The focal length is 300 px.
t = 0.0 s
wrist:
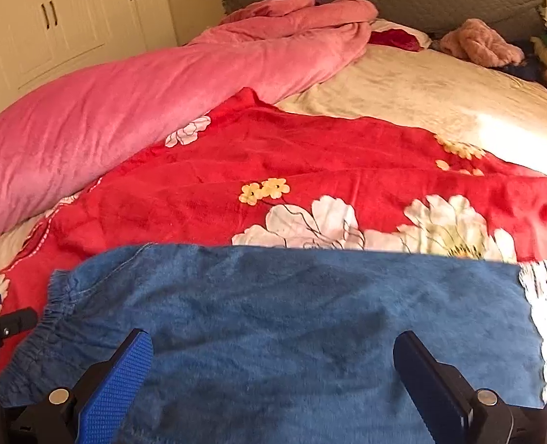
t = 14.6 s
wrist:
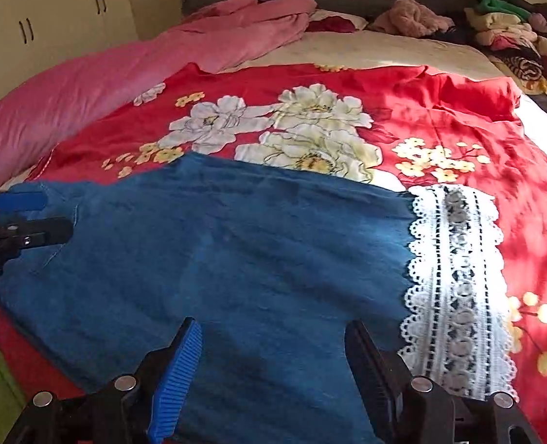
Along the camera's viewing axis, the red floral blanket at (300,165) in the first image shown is 36.1 centimeters out.
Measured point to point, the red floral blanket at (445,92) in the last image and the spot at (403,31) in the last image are 126.6 centimeters apart.
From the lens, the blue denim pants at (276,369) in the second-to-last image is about 17.8 centimeters away.
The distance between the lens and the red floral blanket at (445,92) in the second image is 39.7 centimeters.
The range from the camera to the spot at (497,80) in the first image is 81.9 centimeters.
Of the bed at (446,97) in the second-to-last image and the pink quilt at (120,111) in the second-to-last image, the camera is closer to the pink quilt.
